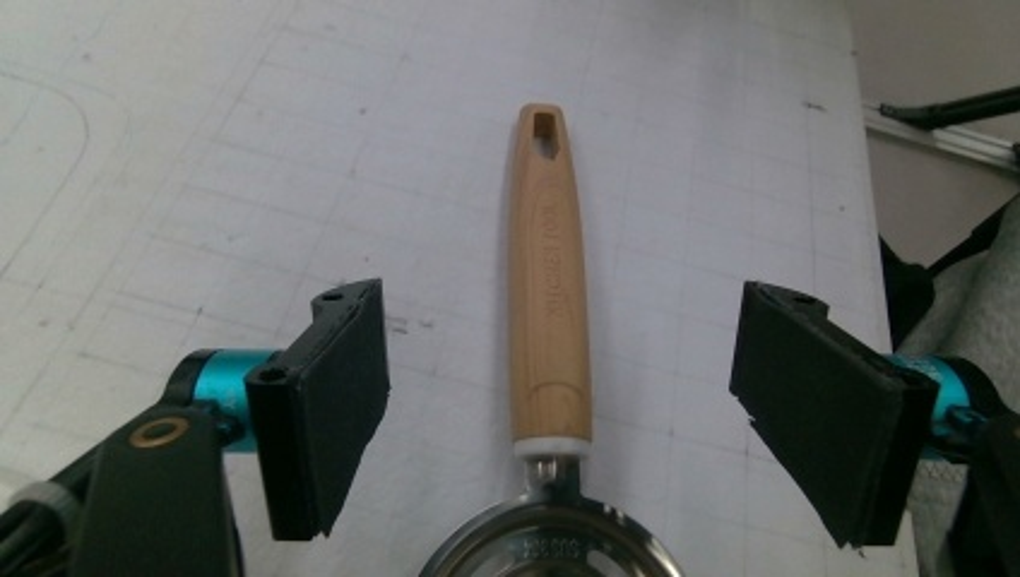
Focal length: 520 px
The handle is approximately 21 mm in width.
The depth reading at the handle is 135 mm.
